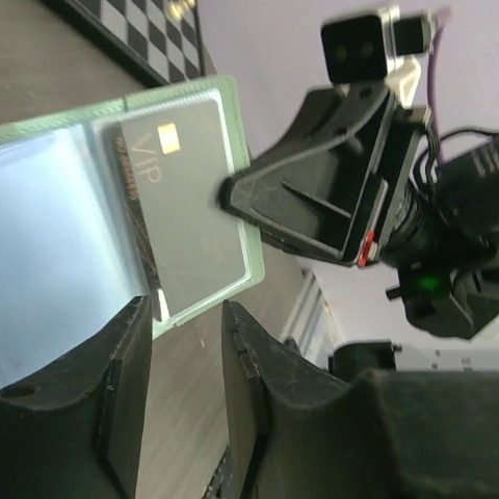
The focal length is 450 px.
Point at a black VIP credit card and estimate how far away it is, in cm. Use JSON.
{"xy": [168, 142], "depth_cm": 18.2}
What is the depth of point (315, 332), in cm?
74.0
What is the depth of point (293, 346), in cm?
64.6
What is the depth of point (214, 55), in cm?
72.1
